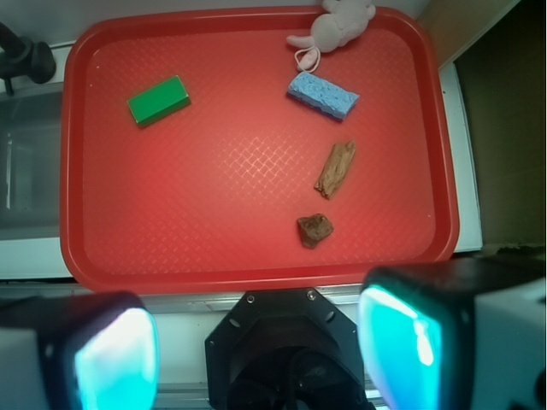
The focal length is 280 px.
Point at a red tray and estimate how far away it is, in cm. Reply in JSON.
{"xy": [256, 265], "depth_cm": 29.2}
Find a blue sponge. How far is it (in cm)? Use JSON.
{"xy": [322, 94], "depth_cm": 28.9}
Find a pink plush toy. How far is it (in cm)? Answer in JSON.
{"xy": [335, 26], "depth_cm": 28.5}
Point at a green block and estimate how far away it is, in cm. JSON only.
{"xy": [159, 99], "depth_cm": 29.5}
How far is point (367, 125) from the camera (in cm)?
30.7
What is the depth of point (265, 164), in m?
0.301
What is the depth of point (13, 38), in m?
0.263
